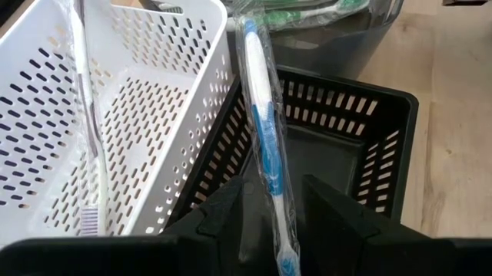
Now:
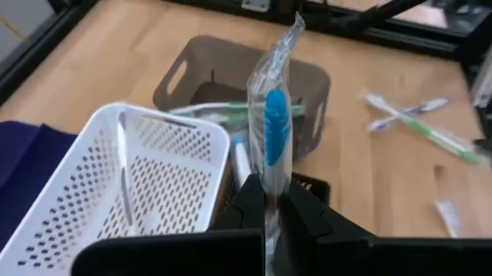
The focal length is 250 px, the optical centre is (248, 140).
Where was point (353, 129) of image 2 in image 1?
[459, 32]
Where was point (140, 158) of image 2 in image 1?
[132, 80]
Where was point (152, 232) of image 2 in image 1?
[135, 172]
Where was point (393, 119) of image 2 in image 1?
out of view
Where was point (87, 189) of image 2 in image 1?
[49, 109]
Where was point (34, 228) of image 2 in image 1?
out of view
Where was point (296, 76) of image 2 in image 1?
out of view
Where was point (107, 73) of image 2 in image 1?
out of view
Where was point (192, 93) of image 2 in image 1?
out of view
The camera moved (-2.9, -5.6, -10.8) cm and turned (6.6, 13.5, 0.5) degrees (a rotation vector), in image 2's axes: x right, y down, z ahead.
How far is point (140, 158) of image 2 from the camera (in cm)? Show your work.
In image 1: (132, 80)
Lens distortion: small
Without the rotation = (132, 80) rotated by (-6.6, -13.5, -0.5) degrees = (53, 104)
Disparity in x = 53 − 140 = -87 px
Pixels from centre = 53 − 248 = -195 px
Depth = (focal length × move right − pixels from centre × move ahead) / disparity = (250 × (-2.9) − (-195) × (-10.8)) / (-87) = (-725 − 2106) / (-87) = -2831 / (-87) = 32.5 cm
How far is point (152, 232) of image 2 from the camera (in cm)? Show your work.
In image 1: (135, 172)
Lens distortion: small
Without the rotation = (135, 172) rotated by (-6.6, -13.5, -0.5) degrees = (50, 211)
Disparity in x = 50 − 152 = -102 px
Pixels from centre = 50 − 248 = -198 px
Depth = (focal length × move right − pixels from centre × move ahead) / disparity = (250 × (-2.9) − (-198) × (-10.8)) / (-102) = (-725 − 2138.4) / (-102) = -2863.4 / (-102) = 28.1 cm
